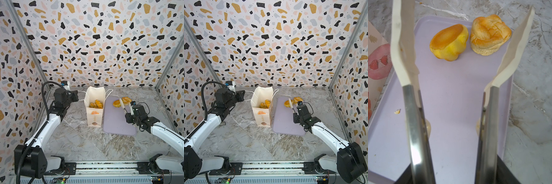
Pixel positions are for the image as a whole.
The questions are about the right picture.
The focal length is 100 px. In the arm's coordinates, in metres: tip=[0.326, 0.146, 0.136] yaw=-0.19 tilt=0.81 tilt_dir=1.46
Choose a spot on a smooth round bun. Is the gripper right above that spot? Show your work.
Smooth round bun: at (449, 43)
Spot straight below the gripper: (461, 139)
Gap right in the image ~ -0.018 m
Gap up in the image ~ 0.169 m
Image right, in the arm's axes = (cos(yaw), sin(yaw)) = (cos(-0.19), sin(-0.19)) = (0.982, -0.189)
Image up, in the arm's axes = (-sin(yaw), cos(yaw)) = (0.189, 0.982)
Move = gap right * image right + gap up * image up = -0.018 * (0.982, -0.189) + 0.169 * (0.189, 0.982) = (0.014, 0.169) m
Goal = tip + move = (0.326, 0.146) + (0.014, 0.169) = (0.340, 0.315) m
Length of the move = sqrt(0.014**2 + 0.169**2) = 0.170 m
Lined up (within 0.02 m)? 0.170 >= 0.02, so no
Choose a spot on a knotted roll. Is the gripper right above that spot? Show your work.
Knotted roll: at (490, 33)
Spot straight below the gripper: (461, 139)
Gap right in the image ~ 0.070 m
Gap up in the image ~ 0.202 m
Image right, in the arm's axes = (cos(yaw), sin(yaw)) = (cos(-0.19), sin(-0.19)) = (0.982, -0.189)
Image up, in the arm's axes = (-sin(yaw), cos(yaw)) = (0.189, 0.982)
Move = gap right * image right + gap up * image up = 0.070 * (0.982, -0.189) + 0.202 * (0.189, 0.982) = (0.107, 0.185) m
Goal = tip + move = (0.326, 0.146) + (0.107, 0.185) = (0.433, 0.331) m
Length of the move = sqrt(0.107**2 + 0.185**2) = 0.214 m
Lined up (within 0.02 m)? 0.214 >= 0.02, so no
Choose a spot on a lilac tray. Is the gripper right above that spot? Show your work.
Lilac tray: at (452, 111)
Spot straight below the gripper: (461, 139)
Gap right in the image ~ -0.019 m
Gap up in the image ~ 0.051 m
Image right, in the arm's axes = (cos(yaw), sin(yaw)) = (cos(-0.19), sin(-0.19)) = (0.982, -0.189)
Image up, in the arm's axes = (-sin(yaw), cos(yaw)) = (0.189, 0.982)
Move = gap right * image right + gap up * image up = -0.019 * (0.982, -0.189) + 0.051 * (0.189, 0.982) = (-0.009, 0.054) m
Goal = tip + move = (0.326, 0.146) + (-0.009, 0.054) = (0.317, 0.200) m
Length of the move = sqrt((-0.009)**2 + 0.054**2) = 0.055 m
Lined up (within 0.02 m)? 0.055 >= 0.02, so no
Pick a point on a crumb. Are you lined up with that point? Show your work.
Crumb: at (397, 111)
Spot straight below the gripper: (461, 139)
Gap right in the image ~ -0.140 m
Gap up in the image ~ 0.054 m
Image right, in the arm's axes = (cos(yaw), sin(yaw)) = (cos(-0.19), sin(-0.19)) = (0.982, -0.189)
Image up, in the arm's axes = (-sin(yaw), cos(yaw)) = (0.189, 0.982)
Move = gap right * image right + gap up * image up = -0.140 * (0.982, -0.189) + 0.054 * (0.189, 0.982) = (-0.127, 0.079) m
Goal = tip + move = (0.326, 0.146) + (-0.127, 0.079) = (0.199, 0.225) m
Length of the move = sqrt((-0.127)**2 + 0.079**2) = 0.150 m
Lined up (within 0.02 m)? 0.150 >= 0.02, so no
